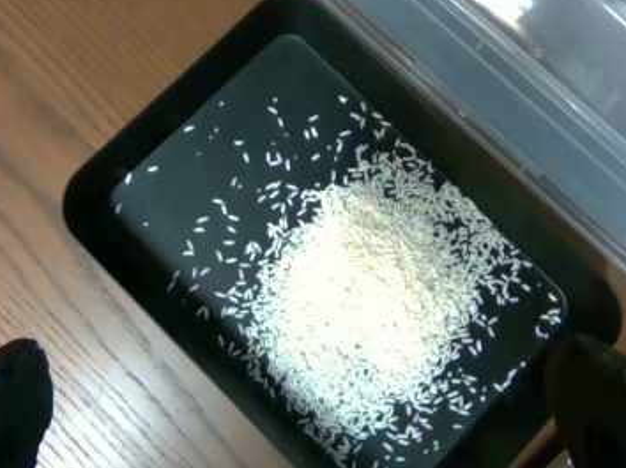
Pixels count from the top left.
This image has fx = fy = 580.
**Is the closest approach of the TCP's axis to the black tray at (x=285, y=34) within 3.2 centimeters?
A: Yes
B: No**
A: Yes

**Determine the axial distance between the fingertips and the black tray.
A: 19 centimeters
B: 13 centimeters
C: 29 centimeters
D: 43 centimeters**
C: 29 centimeters

